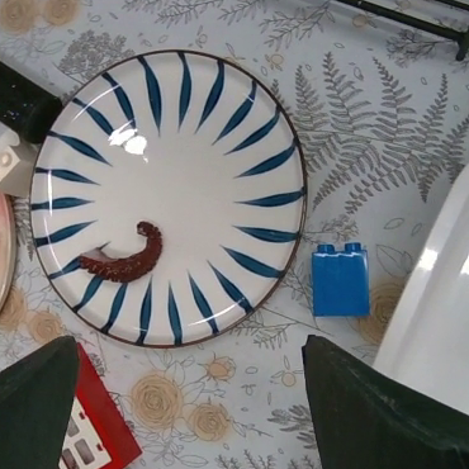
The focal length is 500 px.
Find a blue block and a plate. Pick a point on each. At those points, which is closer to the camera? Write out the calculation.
Blue block: at (339, 270), depth: about 28.9 cm
Plate: at (175, 141), depth: about 34.8 cm
Compare the depths: 28.9 < 34.8
Closer to the camera: blue block
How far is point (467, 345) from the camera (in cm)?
29.5
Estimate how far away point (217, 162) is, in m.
0.339
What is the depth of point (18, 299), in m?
0.398
